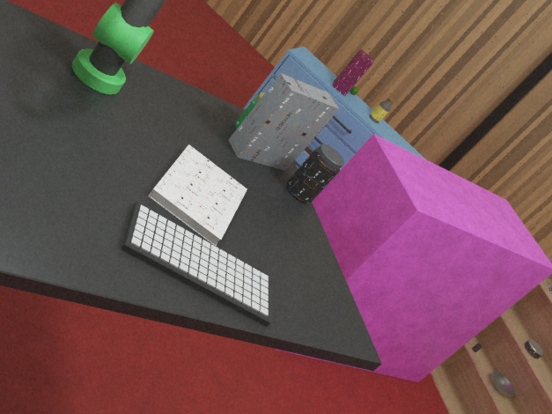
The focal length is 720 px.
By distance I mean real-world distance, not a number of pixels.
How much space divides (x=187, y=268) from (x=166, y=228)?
9.1cm

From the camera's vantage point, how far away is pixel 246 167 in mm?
1684

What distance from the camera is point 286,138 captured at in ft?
5.623

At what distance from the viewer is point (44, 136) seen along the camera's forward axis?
1.279 m

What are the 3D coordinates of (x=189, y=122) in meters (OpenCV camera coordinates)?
(-0.201, -0.196, 1.667)

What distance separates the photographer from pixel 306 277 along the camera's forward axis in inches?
59.19

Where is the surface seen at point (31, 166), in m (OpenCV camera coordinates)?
(-0.412, -0.067, 1.197)

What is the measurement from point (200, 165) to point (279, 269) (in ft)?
0.912

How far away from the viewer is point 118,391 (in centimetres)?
223.0

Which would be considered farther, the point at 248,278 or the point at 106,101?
the point at 106,101

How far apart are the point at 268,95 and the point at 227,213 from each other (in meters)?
0.346

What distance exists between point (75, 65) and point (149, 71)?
0.258 m

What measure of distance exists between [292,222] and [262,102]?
28.6 cm

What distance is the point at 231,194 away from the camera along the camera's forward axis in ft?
4.964

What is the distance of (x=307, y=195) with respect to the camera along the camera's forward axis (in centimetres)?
172.1

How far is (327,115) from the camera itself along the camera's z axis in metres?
1.712

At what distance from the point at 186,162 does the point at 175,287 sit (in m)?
0.358

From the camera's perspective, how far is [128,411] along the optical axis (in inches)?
86.56

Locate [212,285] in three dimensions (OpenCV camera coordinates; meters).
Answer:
(-0.111, 0.138, 1.251)
